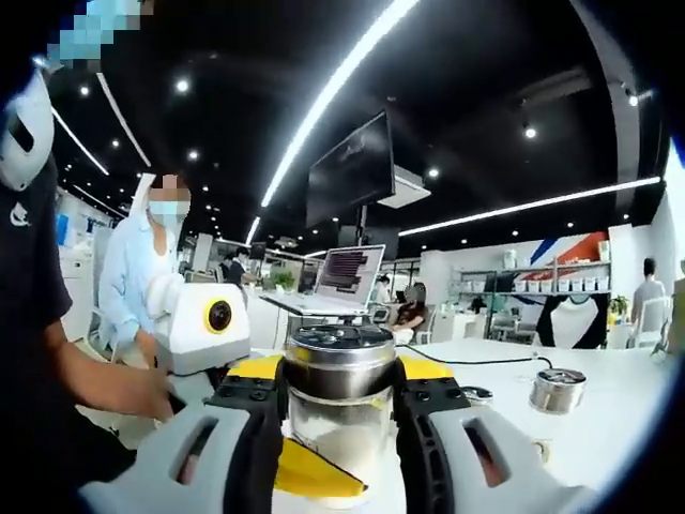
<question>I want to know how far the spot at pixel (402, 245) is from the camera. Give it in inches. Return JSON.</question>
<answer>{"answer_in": 224.3}</answer>
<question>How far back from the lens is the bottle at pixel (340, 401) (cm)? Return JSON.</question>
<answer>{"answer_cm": 7.9}</answer>
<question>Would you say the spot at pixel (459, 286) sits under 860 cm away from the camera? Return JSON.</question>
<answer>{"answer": true}</answer>
